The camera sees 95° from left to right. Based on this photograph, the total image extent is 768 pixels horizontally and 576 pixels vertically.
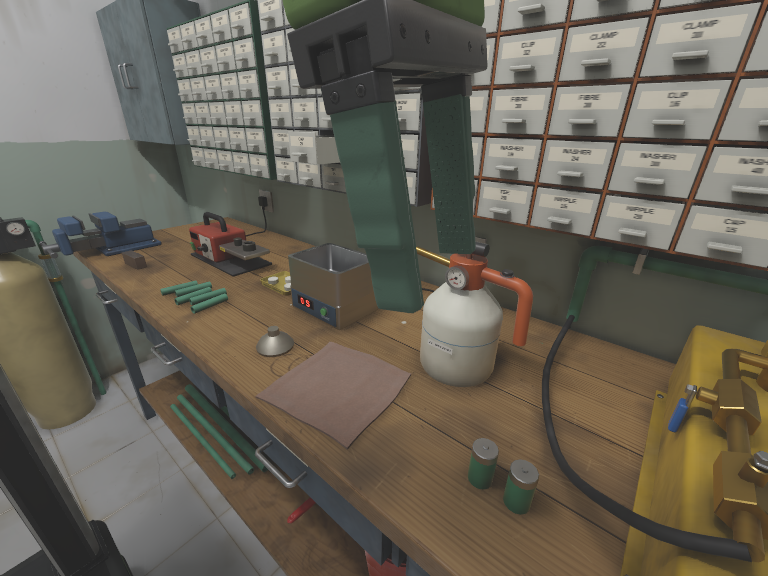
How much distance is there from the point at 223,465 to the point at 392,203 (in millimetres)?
1379

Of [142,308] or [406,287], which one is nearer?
[406,287]

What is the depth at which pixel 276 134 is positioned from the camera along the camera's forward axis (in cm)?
104.3

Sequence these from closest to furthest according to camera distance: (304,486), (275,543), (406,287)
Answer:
(406,287) < (304,486) < (275,543)

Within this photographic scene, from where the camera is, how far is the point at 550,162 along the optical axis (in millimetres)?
598

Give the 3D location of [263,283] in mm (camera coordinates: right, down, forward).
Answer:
(-348, -13, 1012)

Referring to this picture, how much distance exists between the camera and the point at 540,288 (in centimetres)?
84.6

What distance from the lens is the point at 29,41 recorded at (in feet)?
4.551

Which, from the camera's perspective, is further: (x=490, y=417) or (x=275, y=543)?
(x=275, y=543)

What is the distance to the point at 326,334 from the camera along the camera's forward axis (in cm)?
79.1

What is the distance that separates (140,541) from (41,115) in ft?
5.633

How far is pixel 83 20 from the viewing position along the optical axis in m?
1.484

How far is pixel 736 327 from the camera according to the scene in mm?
637

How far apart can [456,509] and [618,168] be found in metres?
0.544

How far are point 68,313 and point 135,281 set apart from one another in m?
0.925

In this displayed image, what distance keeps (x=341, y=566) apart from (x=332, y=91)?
1188mm

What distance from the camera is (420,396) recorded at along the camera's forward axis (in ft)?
2.021

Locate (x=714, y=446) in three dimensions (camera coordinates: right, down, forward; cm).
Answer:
(34.9, 16.7, 37.0)

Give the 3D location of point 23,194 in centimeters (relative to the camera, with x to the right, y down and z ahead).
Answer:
(-153.5, -39.8, 149.4)

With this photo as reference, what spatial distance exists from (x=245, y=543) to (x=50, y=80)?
197.6 cm

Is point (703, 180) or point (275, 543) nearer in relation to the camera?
point (703, 180)

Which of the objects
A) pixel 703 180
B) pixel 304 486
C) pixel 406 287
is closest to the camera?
pixel 406 287

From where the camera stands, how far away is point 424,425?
55.7cm
